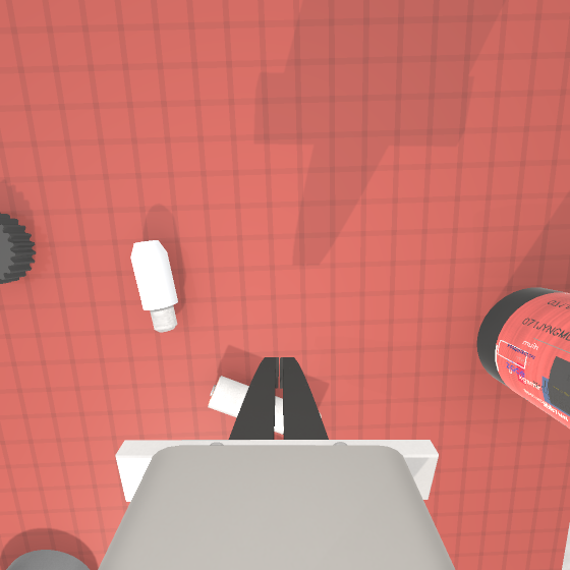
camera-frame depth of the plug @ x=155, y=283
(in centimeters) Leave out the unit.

14.6

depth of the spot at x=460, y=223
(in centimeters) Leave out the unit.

16.1

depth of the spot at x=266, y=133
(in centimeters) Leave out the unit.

15.1

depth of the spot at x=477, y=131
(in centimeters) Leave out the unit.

15.2

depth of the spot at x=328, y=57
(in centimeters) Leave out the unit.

14.5

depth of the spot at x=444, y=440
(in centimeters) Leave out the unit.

18.5

